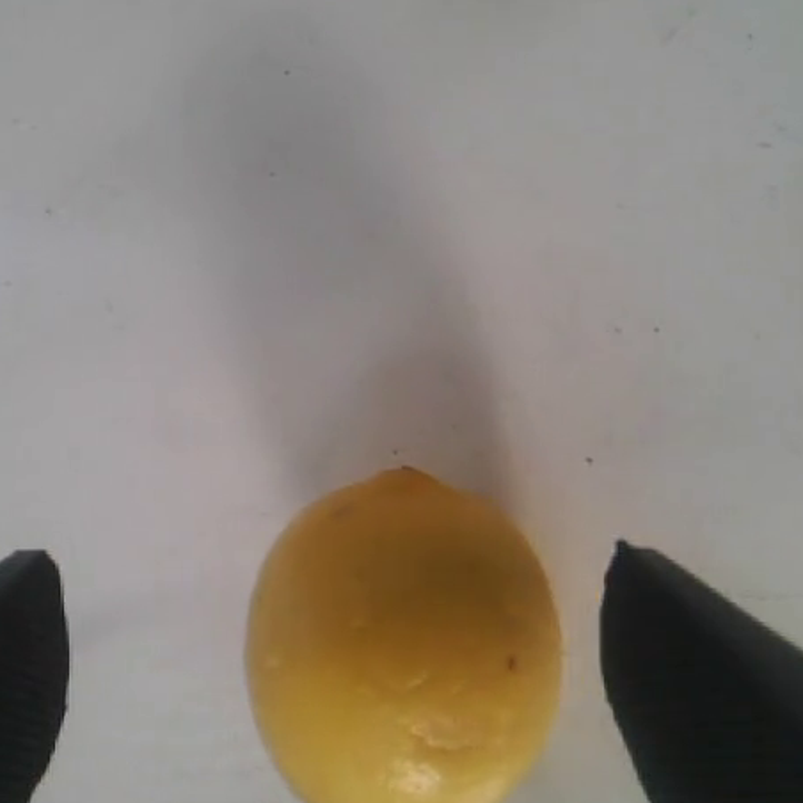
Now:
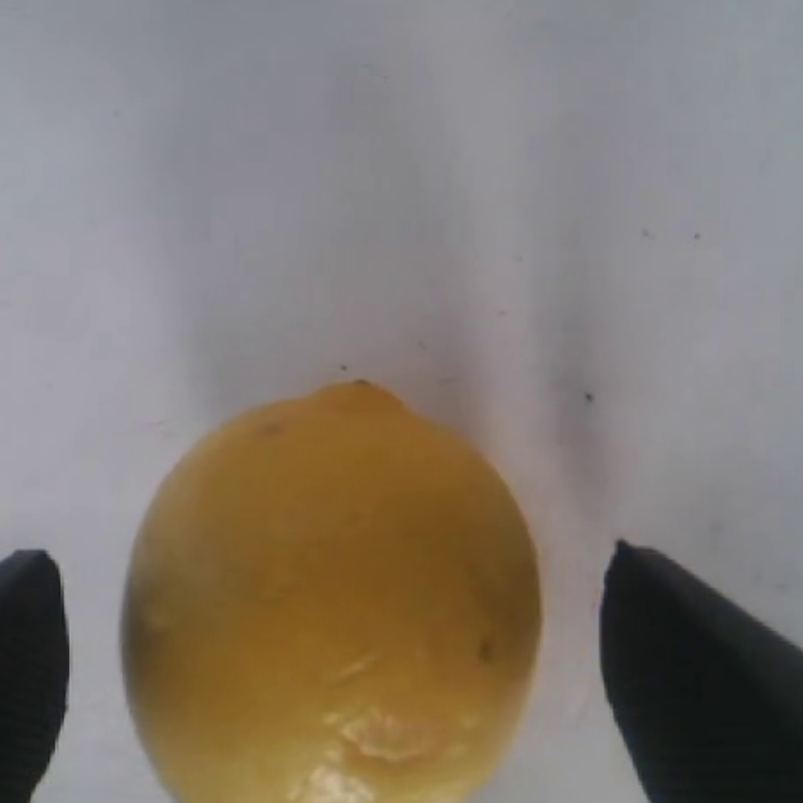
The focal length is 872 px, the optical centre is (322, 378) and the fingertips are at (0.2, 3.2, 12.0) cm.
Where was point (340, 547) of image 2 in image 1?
[393, 594]
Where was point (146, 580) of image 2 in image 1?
[261, 632]
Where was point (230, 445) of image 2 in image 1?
[310, 527]
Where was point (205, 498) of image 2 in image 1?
[296, 567]
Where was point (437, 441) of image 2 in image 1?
[461, 511]
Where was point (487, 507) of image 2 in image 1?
[508, 557]
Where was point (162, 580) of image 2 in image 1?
[272, 631]
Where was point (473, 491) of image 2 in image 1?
[497, 545]
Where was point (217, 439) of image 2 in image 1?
[302, 523]
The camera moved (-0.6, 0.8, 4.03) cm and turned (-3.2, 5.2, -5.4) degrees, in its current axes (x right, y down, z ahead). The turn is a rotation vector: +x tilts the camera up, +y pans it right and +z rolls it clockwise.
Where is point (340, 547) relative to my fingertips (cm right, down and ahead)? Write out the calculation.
Same point in image 1: (393, 594)
Lens distortion: small
Without the rotation = (393, 594) rotated by (3.2, -5.2, 5.4) degrees = (295, 544)
Shift in x = 295 - 340 = -45 px
Pixels from centre = 295 - 322 = -27 px
Depth = (focal length * move right - pixels from centre * move ahead) / shift = (872 * (-0.6) - (-27) * 4.03) / (-45) = (-523.2 - (-108.81)) / (-45) = -414.39 / (-45) = 9.2 cm
Right of the camera = (x - centre x) * depth / focal length = (340 - 322) * 9.2 / 872 = 0.2 cm
Down from the camera = (y - centre y) * depth / focal length = (547 - 378) * 9.2 / 872 = 1.8 cm
Offset = (right, down, depth) - fingertips = (0.2, 1.8, 9.2) - (0.2, 3.2, 12.0) = (0.0, -1.4, -2.8) cm
Is that point where the fingertips would close? no
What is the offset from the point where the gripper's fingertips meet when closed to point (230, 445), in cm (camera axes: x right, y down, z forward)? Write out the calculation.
Same point in image 1: (310, 527)
Lens distortion: small
Without the rotation = (310, 527) rotated by (3.2, -5.2, 5.4) degrees = (219, 473)
Shift in y = 473 - 445 = 28 px
Pixels from centre = 473 - 378 = 95 px
Depth = (focal length * move down - pixels from centre * move ahead) / shift = (872 * 0.8 - 95 * 4.03) / 28 = (697.6 - 382.85) / 28 = 314.75 / 28 = 11.2 cm
Right of the camera = (x - centre x) * depth / focal length = (230 - 322) * 11.2 / 872 = -1.2 cm
Down from the camera = (y - centre y) * depth / focal length = (445 - 378) * 11.2 / 872 = 0.9 cm
Offset = (right, down, depth) - fingertips = (-1.2, 0.9, 11.2) - (0.2, 3.2, 12.0) = (-1.4, -2.3, -0.8) cm
Is that point where the fingertips would close? no
